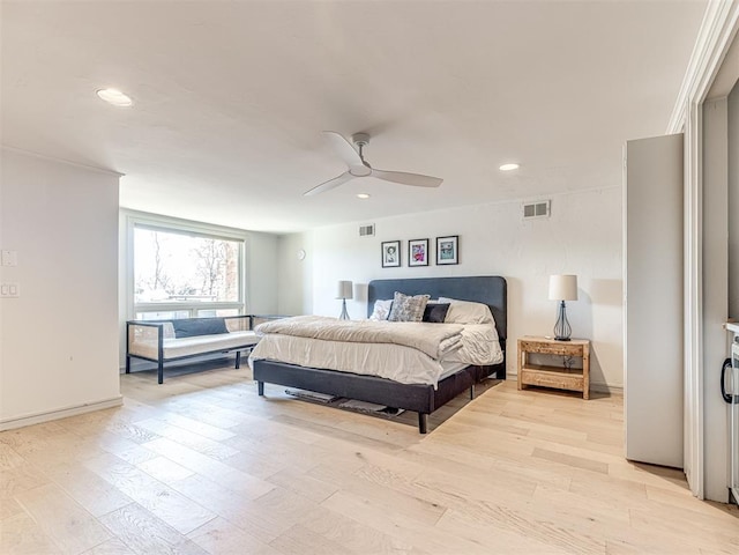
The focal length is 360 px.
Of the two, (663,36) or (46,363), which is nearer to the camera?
(663,36)

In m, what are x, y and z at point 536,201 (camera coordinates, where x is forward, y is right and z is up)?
(4.54, 2.09, 0.95)

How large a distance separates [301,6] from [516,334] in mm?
4215

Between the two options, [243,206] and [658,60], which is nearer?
[658,60]

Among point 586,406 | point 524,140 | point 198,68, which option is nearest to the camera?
point 198,68

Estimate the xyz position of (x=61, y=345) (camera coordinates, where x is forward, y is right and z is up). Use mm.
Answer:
(3268, -2770, -608)

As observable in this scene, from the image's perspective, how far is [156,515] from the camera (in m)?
1.79

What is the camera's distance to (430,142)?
2875 millimetres

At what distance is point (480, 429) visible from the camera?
2910 mm

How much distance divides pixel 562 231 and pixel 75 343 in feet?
17.3

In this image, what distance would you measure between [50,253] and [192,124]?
6.30 feet

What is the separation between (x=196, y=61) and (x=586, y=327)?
14.6 feet

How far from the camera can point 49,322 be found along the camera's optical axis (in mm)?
3201

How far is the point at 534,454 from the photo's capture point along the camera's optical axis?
246cm

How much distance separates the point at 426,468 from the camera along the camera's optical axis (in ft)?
7.42

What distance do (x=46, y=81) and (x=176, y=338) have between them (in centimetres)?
389

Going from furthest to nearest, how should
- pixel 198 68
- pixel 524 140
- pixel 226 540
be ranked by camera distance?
1. pixel 524 140
2. pixel 198 68
3. pixel 226 540

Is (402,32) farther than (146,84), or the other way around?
(146,84)

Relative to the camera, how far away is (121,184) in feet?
13.0

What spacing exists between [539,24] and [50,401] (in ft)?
14.6

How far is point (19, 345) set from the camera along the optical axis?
9.95 ft

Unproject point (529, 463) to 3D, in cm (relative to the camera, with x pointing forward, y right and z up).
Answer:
(234, 103, -119)

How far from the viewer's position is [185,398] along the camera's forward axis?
12.6 feet
